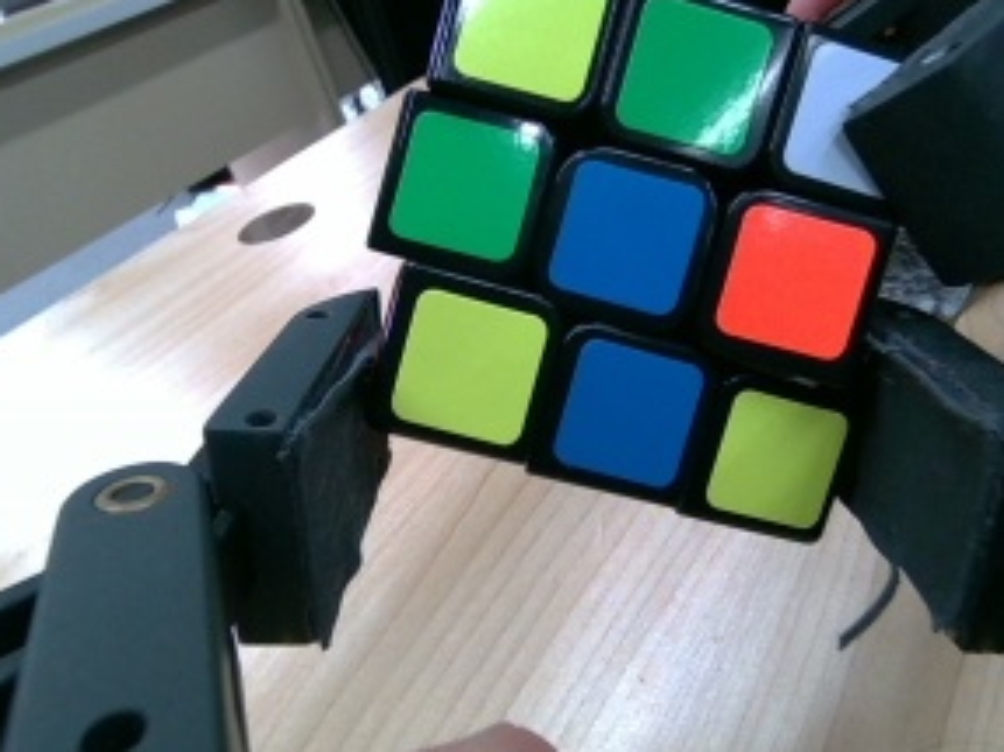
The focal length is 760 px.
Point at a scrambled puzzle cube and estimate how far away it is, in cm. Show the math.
Location: (634, 222)
Opposite edges: (389, 168), (872, 298)
Apparent span = sqrt((872 - 389)**2 + (298 - 168)**2) = 500 px
True span ~ 5.5 cm
Distance = focal length * true span / apparent span = 760 * 5.5 / 500 = 8.4 cm
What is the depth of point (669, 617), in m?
0.188
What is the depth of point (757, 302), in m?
0.082
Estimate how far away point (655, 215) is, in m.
0.082
